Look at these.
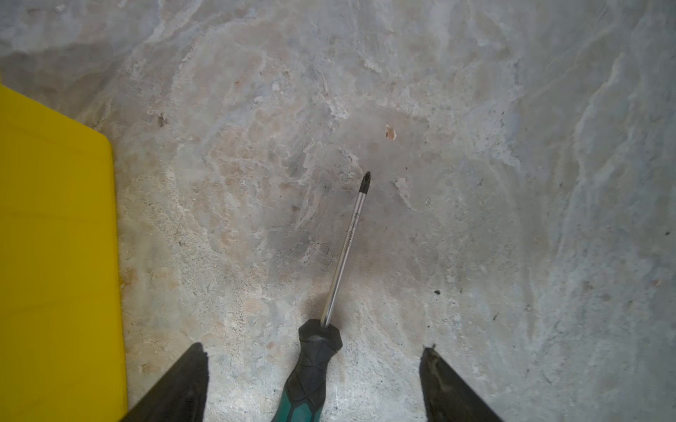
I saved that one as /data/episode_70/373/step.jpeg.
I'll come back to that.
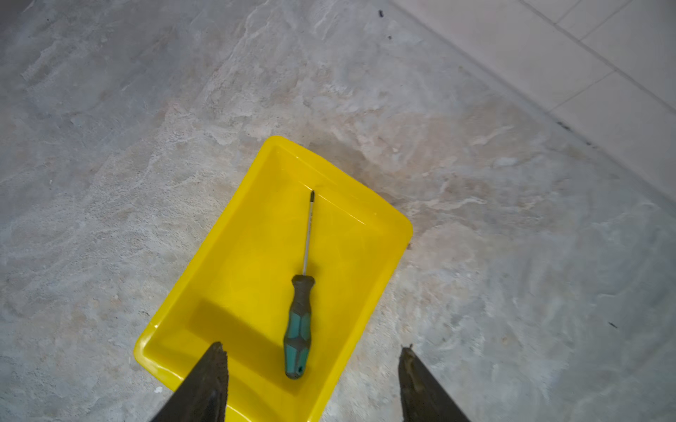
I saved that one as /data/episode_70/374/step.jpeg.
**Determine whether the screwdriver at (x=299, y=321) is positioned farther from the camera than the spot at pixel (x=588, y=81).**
No

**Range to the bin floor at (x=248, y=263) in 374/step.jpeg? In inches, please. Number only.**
11.8

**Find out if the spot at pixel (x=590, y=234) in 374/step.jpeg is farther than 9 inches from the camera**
Yes

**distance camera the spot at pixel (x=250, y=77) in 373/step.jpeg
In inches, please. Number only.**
7.2

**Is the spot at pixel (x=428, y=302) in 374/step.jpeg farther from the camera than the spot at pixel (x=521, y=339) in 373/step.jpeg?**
Yes

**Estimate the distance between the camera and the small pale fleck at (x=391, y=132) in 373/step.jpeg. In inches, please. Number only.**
6.8

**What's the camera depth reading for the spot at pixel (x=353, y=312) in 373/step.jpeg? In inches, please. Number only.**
6.6

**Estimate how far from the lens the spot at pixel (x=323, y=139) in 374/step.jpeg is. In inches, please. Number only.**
13.0

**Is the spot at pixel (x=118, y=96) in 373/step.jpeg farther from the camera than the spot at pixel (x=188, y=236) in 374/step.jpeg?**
No

